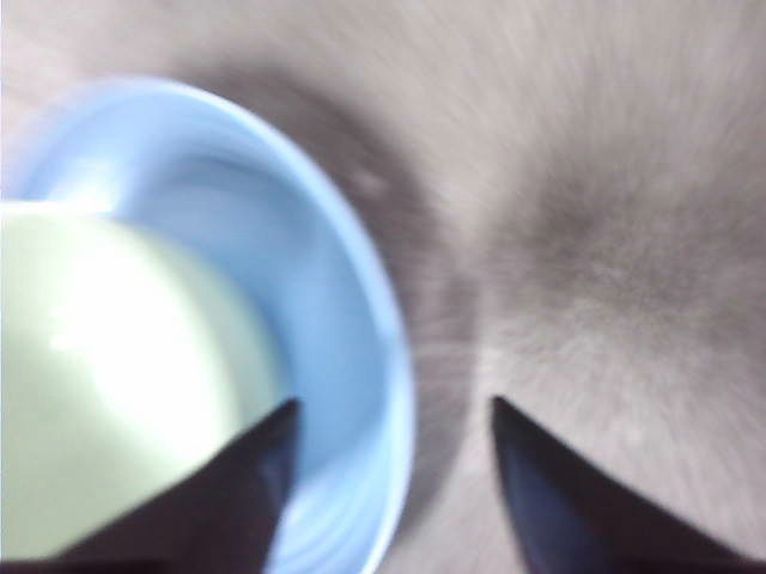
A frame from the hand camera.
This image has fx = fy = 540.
Measure the gap from the fingertips to the blue plate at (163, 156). (in inches) Tell me briefly.
Close to 5.3 inches.
